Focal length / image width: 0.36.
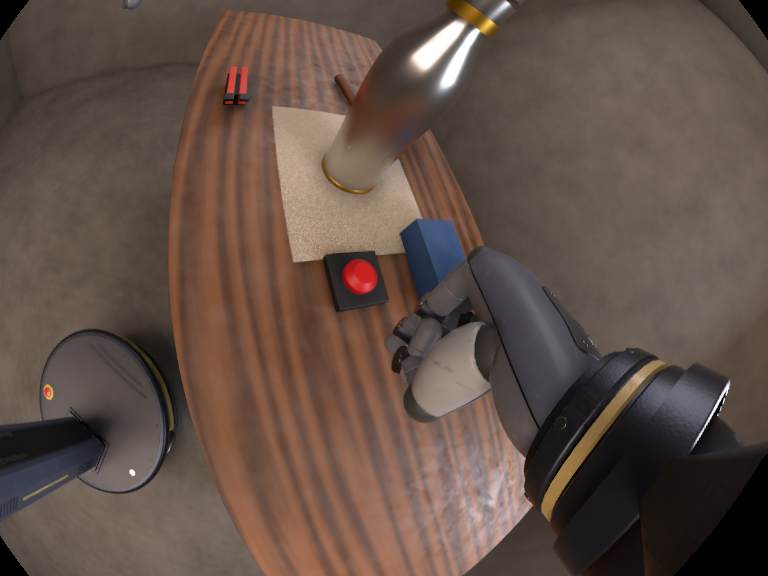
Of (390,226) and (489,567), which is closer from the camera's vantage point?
(390,226)

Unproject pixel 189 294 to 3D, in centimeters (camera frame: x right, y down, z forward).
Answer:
(-24.8, 0.8, 29.1)

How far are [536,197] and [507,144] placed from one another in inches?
17.39

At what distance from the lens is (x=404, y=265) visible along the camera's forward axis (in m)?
0.49

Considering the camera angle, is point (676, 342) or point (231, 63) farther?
point (676, 342)

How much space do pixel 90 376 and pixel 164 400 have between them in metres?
0.28

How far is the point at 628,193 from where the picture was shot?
102.0 cm

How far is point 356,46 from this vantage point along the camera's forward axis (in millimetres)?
739

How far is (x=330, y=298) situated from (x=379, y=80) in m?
0.31

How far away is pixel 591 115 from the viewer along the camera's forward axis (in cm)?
106.8

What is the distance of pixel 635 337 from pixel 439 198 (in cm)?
145.6

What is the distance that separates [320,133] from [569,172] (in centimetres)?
153.5

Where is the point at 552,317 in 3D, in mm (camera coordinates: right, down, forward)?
(57, 10, 81)

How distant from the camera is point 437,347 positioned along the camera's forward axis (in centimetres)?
10.6

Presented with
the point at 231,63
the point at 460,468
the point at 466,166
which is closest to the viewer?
the point at 460,468

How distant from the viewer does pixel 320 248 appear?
0.41 m

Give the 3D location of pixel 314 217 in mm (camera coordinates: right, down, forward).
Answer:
(-110, -112, 418)

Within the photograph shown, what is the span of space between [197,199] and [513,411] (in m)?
0.44

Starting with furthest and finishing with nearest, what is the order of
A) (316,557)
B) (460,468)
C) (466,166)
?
(466,166), (460,468), (316,557)

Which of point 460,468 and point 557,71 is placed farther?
point 557,71

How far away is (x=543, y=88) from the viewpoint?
1258 millimetres

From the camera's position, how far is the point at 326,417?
0.33 metres

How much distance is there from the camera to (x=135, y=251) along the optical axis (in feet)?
2.75
